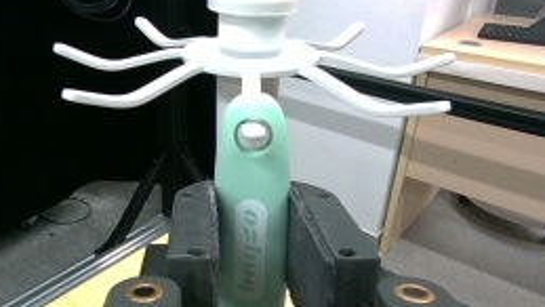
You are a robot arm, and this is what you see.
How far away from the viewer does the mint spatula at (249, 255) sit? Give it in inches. 4.3 inches
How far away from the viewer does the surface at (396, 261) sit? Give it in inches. 67.8 inches
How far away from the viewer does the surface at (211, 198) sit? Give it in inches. 3.9 inches
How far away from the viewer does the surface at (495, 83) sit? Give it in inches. 52.2 inches
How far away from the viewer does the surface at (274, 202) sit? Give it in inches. 4.1 inches
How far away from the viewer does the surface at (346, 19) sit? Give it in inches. 57.9 inches
